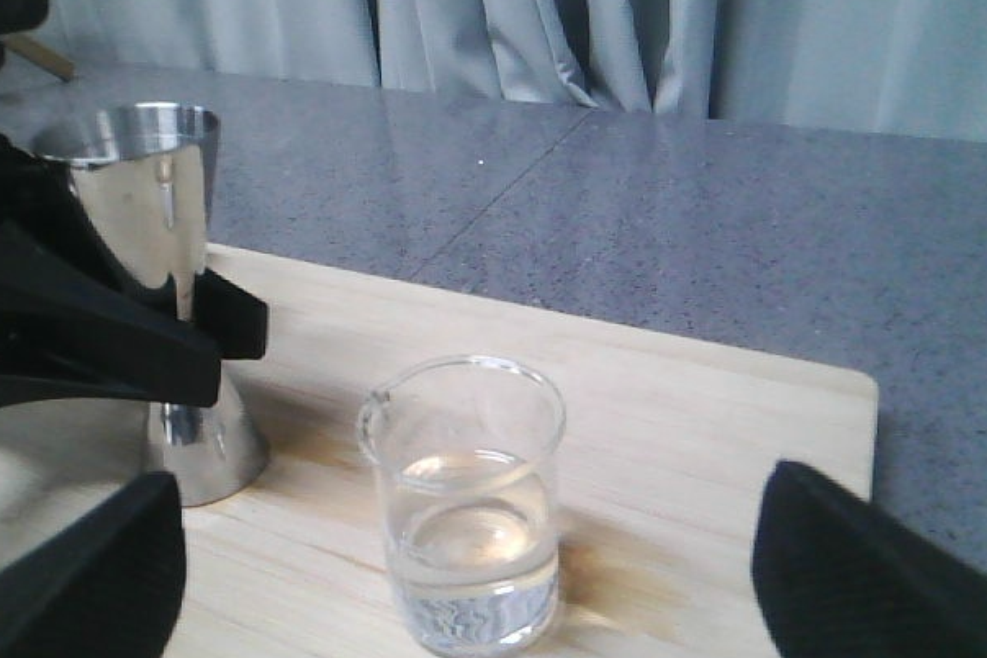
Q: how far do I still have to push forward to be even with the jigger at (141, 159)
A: 10.2cm
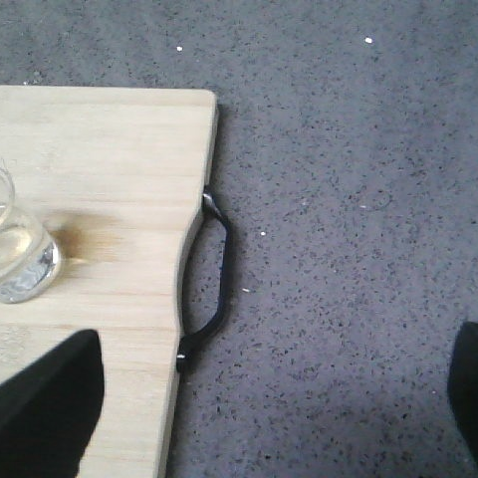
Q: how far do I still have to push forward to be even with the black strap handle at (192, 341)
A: 11.9cm
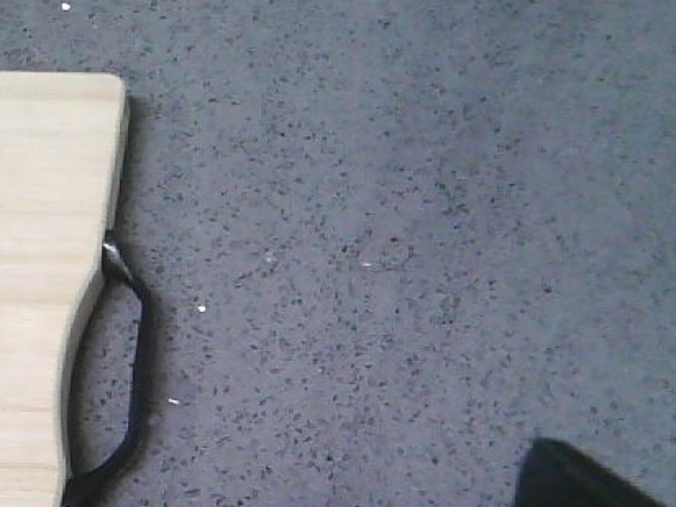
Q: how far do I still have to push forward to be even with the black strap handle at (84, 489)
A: 11.6cm
